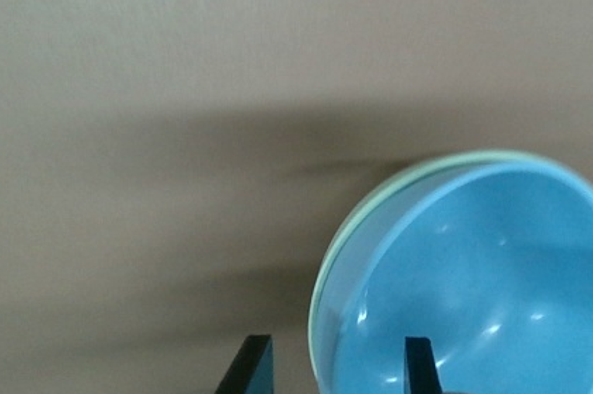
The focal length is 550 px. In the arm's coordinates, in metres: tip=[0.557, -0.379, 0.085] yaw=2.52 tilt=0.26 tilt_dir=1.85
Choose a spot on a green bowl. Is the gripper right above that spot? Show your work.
Green bowl: at (330, 290)
Where the gripper would land: (331, 343)
Gap right in the image ≈ 0.002 m
Gap up in the image ≈ 0.009 m
Image right, in the arm's axes = (cos(yaw), sin(yaw)) = (cos(2.52), sin(2.52)) = (-0.813, 0.582)
Image up, in the arm's axes = (-sin(yaw), cos(yaw)) = (-0.582, -0.813)
Move = gap right · image right + gap up · image up = 0.002 · (-0.813, 0.582) + 0.009 · (-0.582, -0.813) = (-0.007, -0.006) m
New position = tip + move = (0.557, -0.379) + (-0.007, -0.006) = (0.550, -0.385) m
Distance to move = √((-0.007)² + (-0.006)²) = 0.009 m
Lined up (within 0.02 m)? 0.009 < 0.02, so yes
